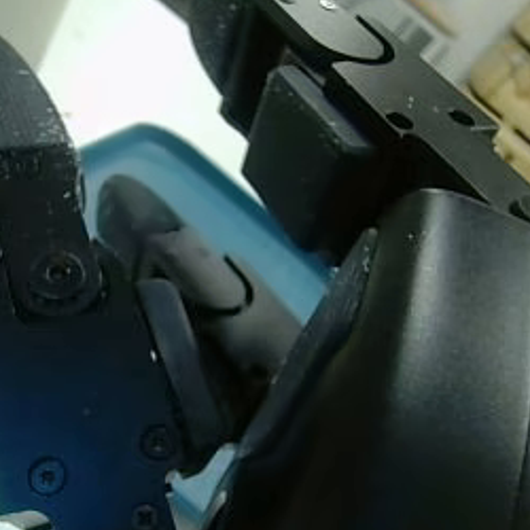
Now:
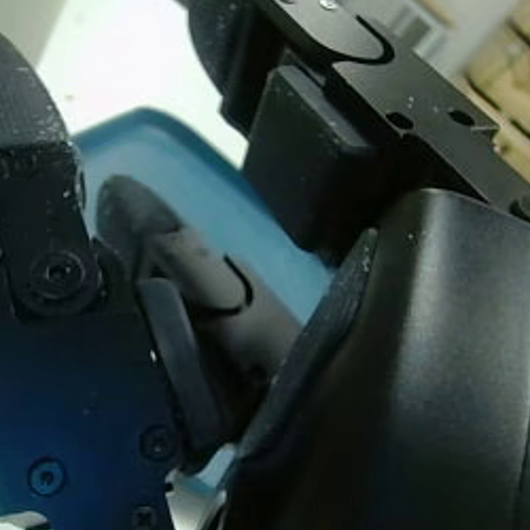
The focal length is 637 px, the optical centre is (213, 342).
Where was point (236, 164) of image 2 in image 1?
[234, 172]
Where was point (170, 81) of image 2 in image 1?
[169, 98]
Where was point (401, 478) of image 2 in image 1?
on the gripper
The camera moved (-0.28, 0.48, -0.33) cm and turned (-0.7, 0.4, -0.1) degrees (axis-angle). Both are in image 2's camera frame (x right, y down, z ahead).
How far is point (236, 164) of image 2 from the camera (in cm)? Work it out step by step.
In image 1: (234, 172)
Lens distortion: small
Without the rotation = (234, 172) rotated by (0.7, -0.4, 0.1) degrees = (230, 164)
Disparity in x = 230 − 236 = -6 px, too small to triangulate
Depth ≈ 36.6 cm
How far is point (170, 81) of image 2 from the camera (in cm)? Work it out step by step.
In image 1: (169, 98)
Lens distortion: small
Without the rotation = (169, 98) rotated by (0.7, -0.4, 0.1) degrees = (165, 89)
Disparity in y = 89 − 81 = 8 px, too small to triangulate
Depth ≈ 38.7 cm
